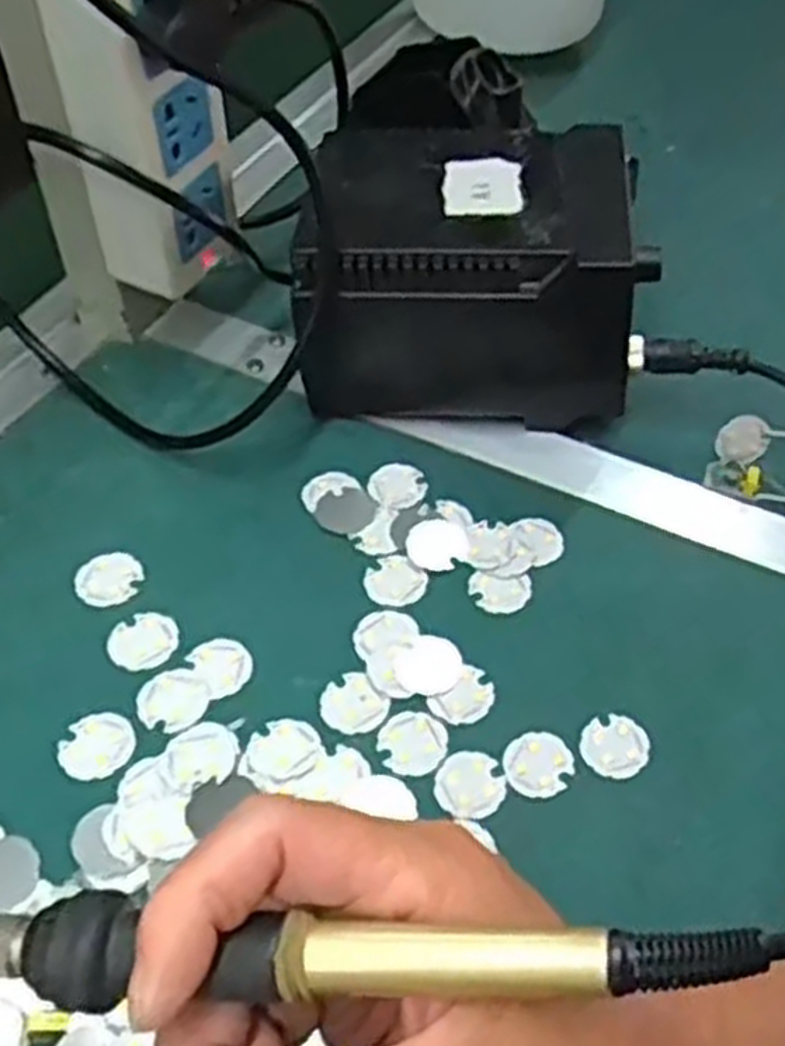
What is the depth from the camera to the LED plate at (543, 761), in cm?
37.7
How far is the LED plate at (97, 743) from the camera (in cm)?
36.7
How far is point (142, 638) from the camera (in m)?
0.39
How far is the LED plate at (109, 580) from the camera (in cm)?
41.3
